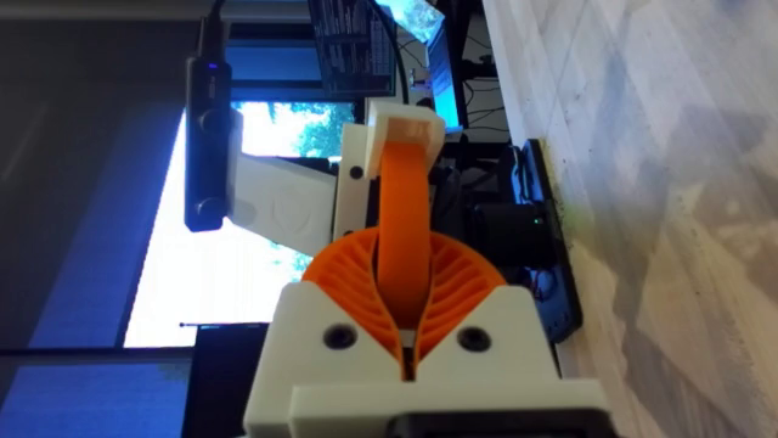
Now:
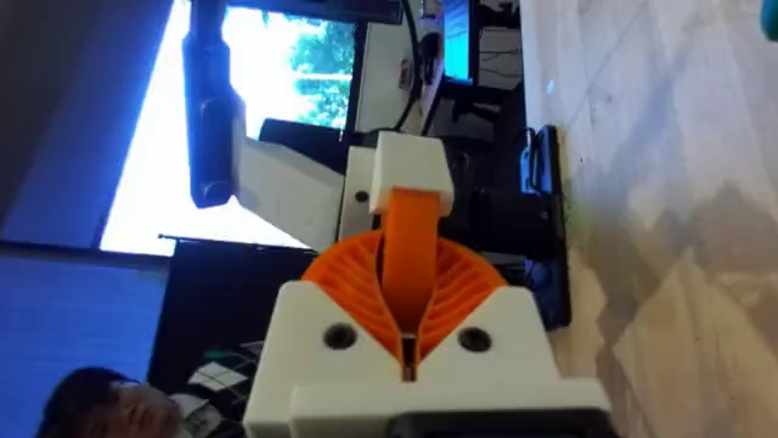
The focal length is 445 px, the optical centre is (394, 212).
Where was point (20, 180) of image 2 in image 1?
[46, 287]
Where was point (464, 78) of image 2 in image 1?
[456, 126]
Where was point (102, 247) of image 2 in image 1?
[126, 344]
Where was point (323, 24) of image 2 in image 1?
[327, 112]
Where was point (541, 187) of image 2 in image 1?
[533, 197]
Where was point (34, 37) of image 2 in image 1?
[60, 153]
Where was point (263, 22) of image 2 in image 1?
[270, 117]
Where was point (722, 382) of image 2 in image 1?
[730, 329]
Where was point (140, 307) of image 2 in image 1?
[165, 402]
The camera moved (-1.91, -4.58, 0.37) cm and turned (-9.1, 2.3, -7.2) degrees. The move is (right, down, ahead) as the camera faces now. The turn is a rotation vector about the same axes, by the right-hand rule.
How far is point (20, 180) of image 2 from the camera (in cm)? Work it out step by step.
Match in image 1: (46, 287)
Lens distortion: small
With the camera's turn undone = (46, 287) rotated by (9.1, -2.3, 7.2) degrees = (16, 171)
Disparity in y = 171 - 180 = -9 px, too small to triangulate
Depth ≈ 228.7 cm
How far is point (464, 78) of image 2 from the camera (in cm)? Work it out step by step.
Match in image 1: (456, 126)
Lens distortion: small
With the camera's turn undone = (456, 126) rotated by (9.1, -2.3, 7.2) degrees = (455, 58)
Disparity in y = 58 - 78 = -20 px
Pixels from centre = 58 - 212 = -154 px
Depth = (focal length × move down - pixels from centre × move ahead) / disparity = (445 × (-4.58) - (-154) × 0.37) / (-20) = (-2038.1 - (-56.98)) / (-20) = -1981.12 / (-20) = 99.1 cm
